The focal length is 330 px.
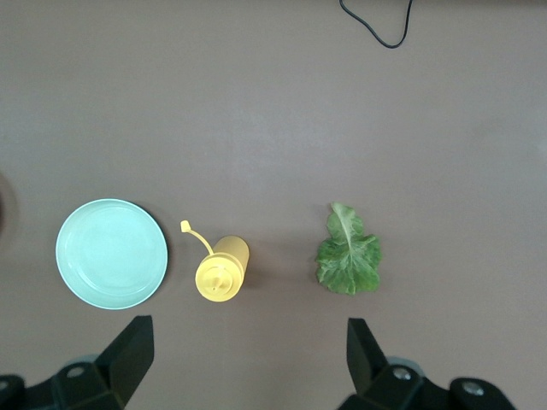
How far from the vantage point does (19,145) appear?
1.938 ft

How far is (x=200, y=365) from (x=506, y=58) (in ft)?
2.548

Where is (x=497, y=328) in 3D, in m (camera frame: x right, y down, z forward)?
(0.410, 0.225, 0.605)

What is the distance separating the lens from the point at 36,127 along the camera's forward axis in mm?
588

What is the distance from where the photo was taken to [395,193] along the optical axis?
1.930ft

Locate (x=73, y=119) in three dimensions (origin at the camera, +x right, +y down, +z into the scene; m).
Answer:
(-0.360, -0.156, 0.586)

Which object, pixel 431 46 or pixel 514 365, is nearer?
pixel 431 46

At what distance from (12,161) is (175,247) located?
1.096ft

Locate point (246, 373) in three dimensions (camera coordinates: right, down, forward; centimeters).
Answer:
(-5.5, 31.5, 61.9)

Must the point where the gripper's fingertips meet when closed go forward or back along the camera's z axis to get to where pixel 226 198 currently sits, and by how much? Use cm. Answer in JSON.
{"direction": "forward", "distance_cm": 42.9}

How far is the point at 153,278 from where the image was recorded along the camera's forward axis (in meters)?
0.594

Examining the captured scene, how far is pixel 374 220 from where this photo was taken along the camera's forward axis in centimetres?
59.3

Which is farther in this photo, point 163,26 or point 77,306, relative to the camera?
point 77,306

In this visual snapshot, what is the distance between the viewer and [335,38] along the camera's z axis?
0.568m

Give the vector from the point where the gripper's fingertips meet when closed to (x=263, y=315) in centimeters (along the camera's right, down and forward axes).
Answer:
(-1.1, 14.2, 44.6)

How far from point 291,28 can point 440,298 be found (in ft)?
1.809

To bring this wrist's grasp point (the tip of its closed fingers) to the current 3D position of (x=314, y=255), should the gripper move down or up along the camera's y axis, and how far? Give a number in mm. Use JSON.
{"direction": "down", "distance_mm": 30}

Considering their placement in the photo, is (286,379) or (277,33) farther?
(286,379)

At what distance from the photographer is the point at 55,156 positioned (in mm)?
591

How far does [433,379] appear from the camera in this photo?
0.614 m

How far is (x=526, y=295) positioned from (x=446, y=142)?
12.51 inches

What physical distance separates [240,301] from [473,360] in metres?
0.448

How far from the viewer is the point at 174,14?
568 mm

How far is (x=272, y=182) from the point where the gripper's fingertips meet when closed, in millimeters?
438

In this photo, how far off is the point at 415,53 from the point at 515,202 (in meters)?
0.319
